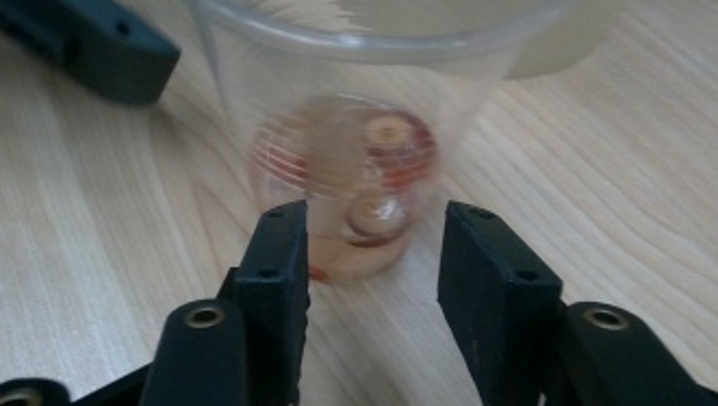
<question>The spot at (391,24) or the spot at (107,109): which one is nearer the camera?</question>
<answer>The spot at (107,109).</answer>
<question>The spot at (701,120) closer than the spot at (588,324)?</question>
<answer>No.</answer>
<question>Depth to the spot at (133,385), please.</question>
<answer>Approximately 2.5 inches.</answer>
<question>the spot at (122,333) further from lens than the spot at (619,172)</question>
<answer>No.</answer>
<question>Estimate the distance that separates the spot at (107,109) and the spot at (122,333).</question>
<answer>Approximately 3.6 inches.</answer>
